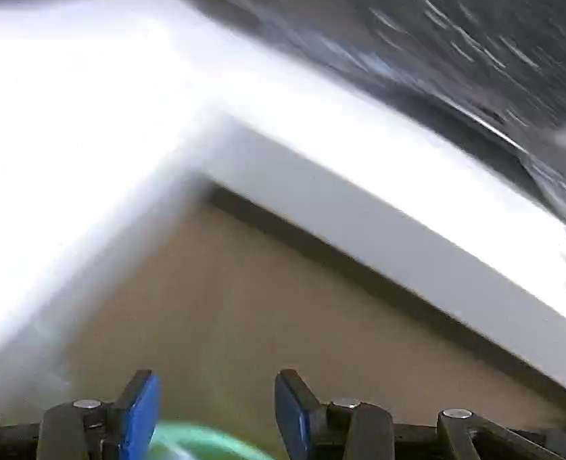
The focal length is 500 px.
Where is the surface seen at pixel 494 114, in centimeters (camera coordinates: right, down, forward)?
(18.9, -10.2, 41.4)

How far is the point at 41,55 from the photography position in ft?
1.021

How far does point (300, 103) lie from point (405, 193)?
11.1cm

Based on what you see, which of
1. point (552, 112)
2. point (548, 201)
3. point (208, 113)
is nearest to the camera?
point (208, 113)

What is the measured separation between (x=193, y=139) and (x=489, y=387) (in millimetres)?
309

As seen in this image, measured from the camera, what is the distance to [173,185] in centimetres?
30.1

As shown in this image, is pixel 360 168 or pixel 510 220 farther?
pixel 510 220

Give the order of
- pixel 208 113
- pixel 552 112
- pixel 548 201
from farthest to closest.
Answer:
pixel 548 201 > pixel 552 112 > pixel 208 113

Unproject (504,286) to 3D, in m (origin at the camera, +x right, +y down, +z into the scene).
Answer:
(0.154, 0.037, 0.326)

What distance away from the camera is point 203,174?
34.4cm

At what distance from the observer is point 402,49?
417mm

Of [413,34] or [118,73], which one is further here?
[413,34]

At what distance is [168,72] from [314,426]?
30.9cm

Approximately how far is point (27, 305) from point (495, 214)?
0.350 meters

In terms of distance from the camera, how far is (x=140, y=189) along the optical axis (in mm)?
250

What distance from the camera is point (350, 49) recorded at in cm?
43.2

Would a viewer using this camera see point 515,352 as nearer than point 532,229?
Yes

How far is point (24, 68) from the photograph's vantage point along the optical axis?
0.952 feet

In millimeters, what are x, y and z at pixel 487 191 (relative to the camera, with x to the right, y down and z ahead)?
(180, -35, 418)

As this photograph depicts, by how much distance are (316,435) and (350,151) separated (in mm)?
282

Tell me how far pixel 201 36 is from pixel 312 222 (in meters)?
0.214

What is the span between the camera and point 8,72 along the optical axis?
0.280 meters

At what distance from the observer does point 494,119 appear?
41.7 cm
